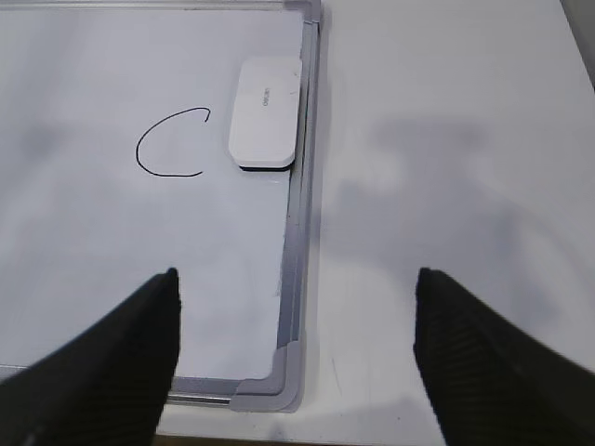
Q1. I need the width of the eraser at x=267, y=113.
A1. 6.0 centimeters

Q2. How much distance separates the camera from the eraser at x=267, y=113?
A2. 42.0 centimeters

